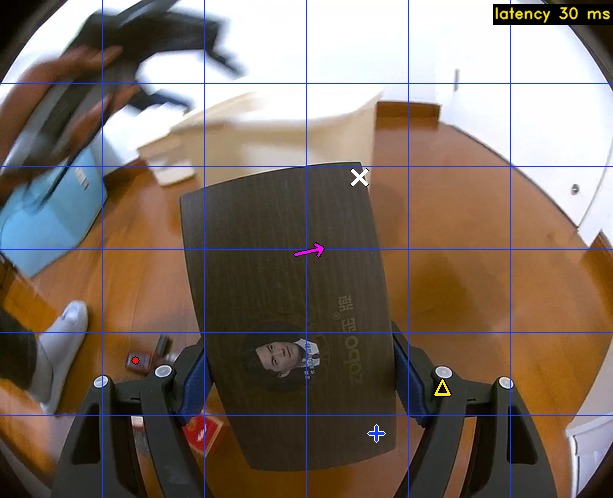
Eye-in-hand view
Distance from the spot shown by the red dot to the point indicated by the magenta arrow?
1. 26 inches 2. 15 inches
2
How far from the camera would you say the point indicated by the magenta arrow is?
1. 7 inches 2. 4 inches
2
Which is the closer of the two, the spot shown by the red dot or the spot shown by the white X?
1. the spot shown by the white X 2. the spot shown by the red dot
1
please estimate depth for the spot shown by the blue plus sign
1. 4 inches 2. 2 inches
1
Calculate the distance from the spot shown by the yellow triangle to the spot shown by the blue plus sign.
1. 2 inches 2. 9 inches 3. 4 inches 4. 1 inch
1
